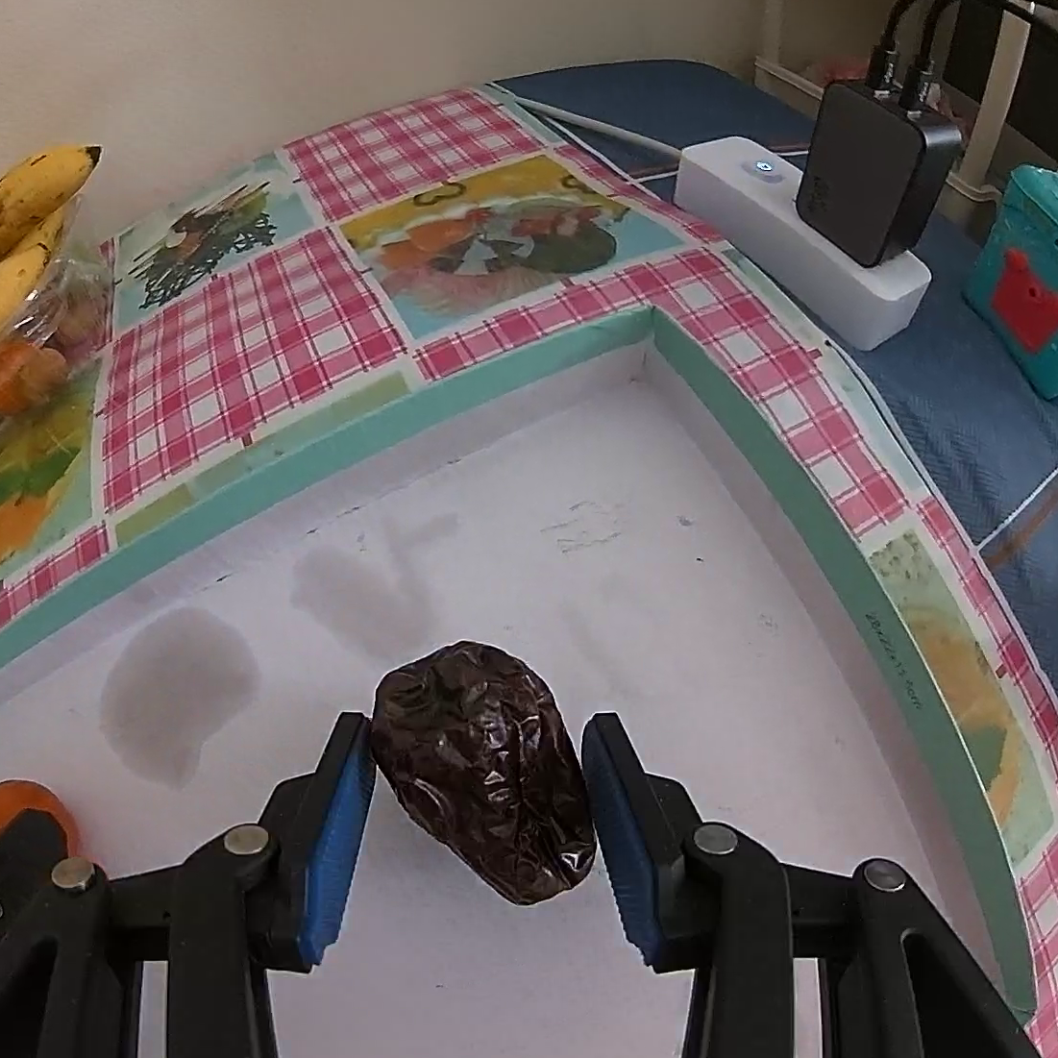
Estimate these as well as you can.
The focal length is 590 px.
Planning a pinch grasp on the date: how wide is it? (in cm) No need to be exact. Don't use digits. three centimetres
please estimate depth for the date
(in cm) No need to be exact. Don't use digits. ten centimetres
